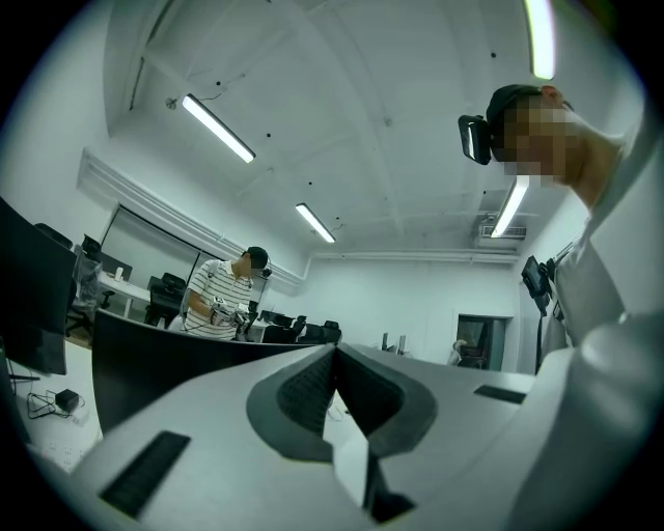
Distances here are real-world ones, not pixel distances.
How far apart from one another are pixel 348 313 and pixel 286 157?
11.221 ft

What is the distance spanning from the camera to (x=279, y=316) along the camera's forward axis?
79.45 inches

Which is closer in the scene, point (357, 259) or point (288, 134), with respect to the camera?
point (288, 134)

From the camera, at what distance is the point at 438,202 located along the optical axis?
8.142 feet

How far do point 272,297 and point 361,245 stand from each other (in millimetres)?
2751

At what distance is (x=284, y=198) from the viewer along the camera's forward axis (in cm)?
318.3

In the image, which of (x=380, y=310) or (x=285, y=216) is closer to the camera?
(x=380, y=310)

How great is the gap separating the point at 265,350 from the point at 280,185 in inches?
127.98

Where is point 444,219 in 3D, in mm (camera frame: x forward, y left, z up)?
(2778, -2310, 980)

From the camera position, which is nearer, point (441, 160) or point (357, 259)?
point (441, 160)

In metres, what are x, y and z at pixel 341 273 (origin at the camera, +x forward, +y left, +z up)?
(4.073, -0.233, -0.177)

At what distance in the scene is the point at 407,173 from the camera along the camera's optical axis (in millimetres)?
2135

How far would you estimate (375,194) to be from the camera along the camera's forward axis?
8.884ft

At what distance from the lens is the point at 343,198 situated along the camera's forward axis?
296.3cm

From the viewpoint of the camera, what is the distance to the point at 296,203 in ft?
10.858

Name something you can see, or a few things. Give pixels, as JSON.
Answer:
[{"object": "striped shirt", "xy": [217, 282]}]

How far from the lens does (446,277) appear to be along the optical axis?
2849 mm

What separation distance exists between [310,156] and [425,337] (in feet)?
12.662
